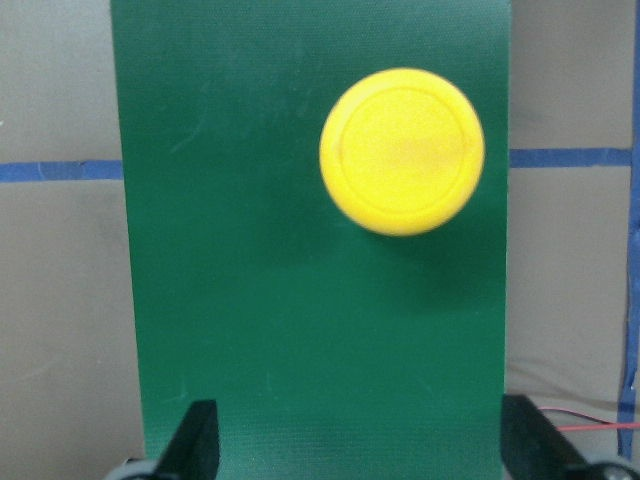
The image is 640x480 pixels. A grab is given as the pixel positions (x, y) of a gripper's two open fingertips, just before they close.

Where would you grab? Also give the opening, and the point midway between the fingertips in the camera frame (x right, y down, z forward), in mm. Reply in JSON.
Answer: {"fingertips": [[356, 58], [419, 251]], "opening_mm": 73, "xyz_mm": [24, -30, 169]}

